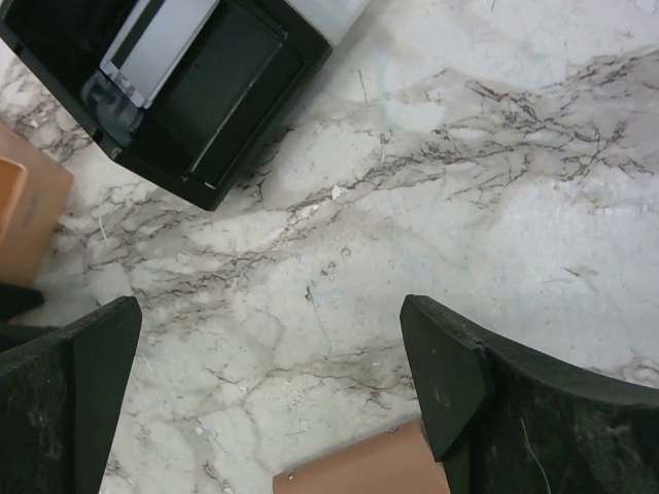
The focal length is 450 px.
[request] From the camera, how far is the spot at pixel (319,251)? I need it in millimeters. Number only.
[reply] 280
[request] Which is farther away in this picture, the spot at pixel (612,171) or the spot at pixel (602,463)?
[reply] spot at pixel (612,171)
[request] Depth of the spot at pixel (391,261) from the viewer? I need it in millimeters. Number only.
[reply] 266
[request] How far into the scene is the spot at pixel (479,258), counting from the camera? I need it in millimeters. Number only.
[reply] 250
[request] Looking at this photo, what's the depth of the spot at pixel (473,108)? I need it in millimeters. Number only.
[reply] 251
[request] Let me know the depth of the spot at pixel (510,236). I need it in millimeters. Number only.
[reply] 245
